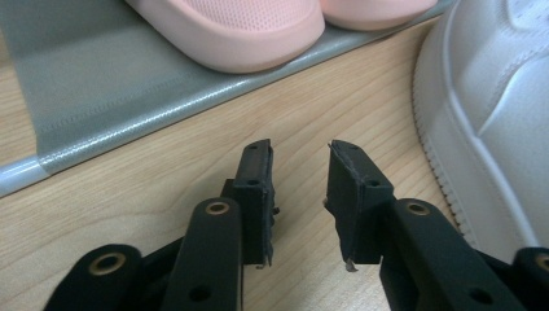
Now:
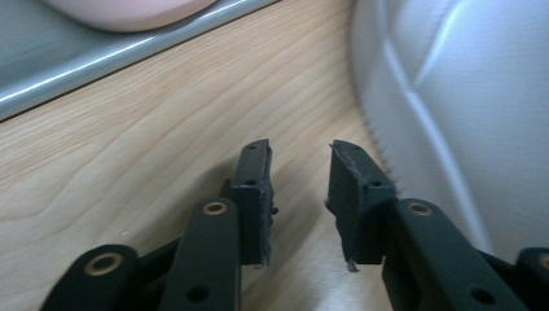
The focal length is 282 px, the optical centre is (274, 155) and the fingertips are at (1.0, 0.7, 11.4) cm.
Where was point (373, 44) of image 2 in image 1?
[439, 93]
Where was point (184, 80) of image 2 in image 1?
[274, 114]
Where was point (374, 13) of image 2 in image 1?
[441, 66]
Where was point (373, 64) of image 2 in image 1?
[438, 109]
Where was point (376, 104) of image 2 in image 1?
[438, 144]
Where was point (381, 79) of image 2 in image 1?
[446, 124]
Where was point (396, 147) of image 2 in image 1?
[457, 183]
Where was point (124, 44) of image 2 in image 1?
[232, 83]
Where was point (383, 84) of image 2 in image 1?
[449, 129]
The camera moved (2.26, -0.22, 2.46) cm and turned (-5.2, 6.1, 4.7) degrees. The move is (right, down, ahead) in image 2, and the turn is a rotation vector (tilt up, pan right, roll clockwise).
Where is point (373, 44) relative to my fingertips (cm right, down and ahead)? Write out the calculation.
Same point in image 1: (439, 93)
Lens distortion: small
Without the rotation = (439, 93) rotated by (5.2, -6.1, -4.7) degrees = (398, 58)
Parallax in x = 398 - 373 = 25 px
Pixels from centre = 398 - 274 = 124 px
Depth = (focal length * move right - pixels from centre * move ahead) / parallax = (282 * 2.26 - 124 * 2.46) / 25 = (637.32 - 305.04) / 25 = 332.28 / 25 = 13.3 cm
Right of the camera = (x - centre x) * depth / focal length = (373 - 274) * 13.3 / 282 = 4.7 cm
Down from the camera = (y - centre y) * depth / focal length = (44 - 155) * 13.3 / 282 = -5.2 cm
From the fingertips = (right, down, depth) - fingertips = (4.7, -5.2, 13.3) - (1.0, 0.7, 11.4) = (3.7, -5.9, 1.9) cm
Is that point where the fingertips would close? no
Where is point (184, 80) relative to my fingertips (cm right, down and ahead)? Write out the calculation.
Same point in image 1: (274, 114)
Lens distortion: small
Without the rotation = (274, 114) rotated by (5.2, -6.1, -4.7) degrees = (239, 88)
Parallax in x = 239 - 184 = 55 px
Pixels from centre = 239 - 274 = -35 px
Depth = (focal length * move right - pixels from centre * move ahead) / parallax = (282 * 2.26 - (-35) * 2.46) / 55 = (637.32 - (-86.1)) / 55 = 723.42 / 55 = 13.2 cm
Right of the camera = (x - centre x) * depth / focal length = (184 - 274) * 13.2 / 282 = -4.2 cm
Down from the camera = (y - centre y) * depth / focal length = (80 - 155) * 13.2 / 282 = -3.5 cm
From the fingertips = (right, down, depth) - fingertips = (-4.2, -3.5, 13.2) - (1.0, 0.7, 11.4) = (-5.2, -4.2, 1.8) cm
Is that point where the fingertips would close? no
